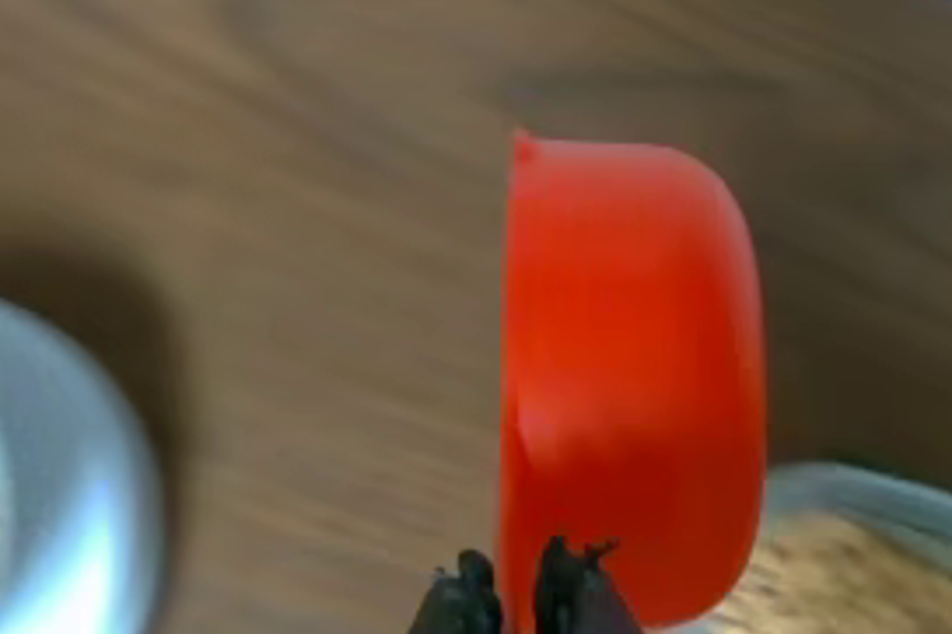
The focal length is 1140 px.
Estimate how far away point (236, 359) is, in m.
0.365
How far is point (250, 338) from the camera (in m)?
0.368
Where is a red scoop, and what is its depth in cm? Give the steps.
Position in the image: (635, 327)
Edges: (506, 386), (765, 394)
Span in the image = sqrt((765 - 506)**2 + (394 - 386)**2) = 259 px
Actual span ~ 2.9 cm
Distance from the camera = focal length * actual span / span in the image = 1140 * 2.9 / 259 = 12.8 cm
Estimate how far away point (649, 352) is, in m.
0.123
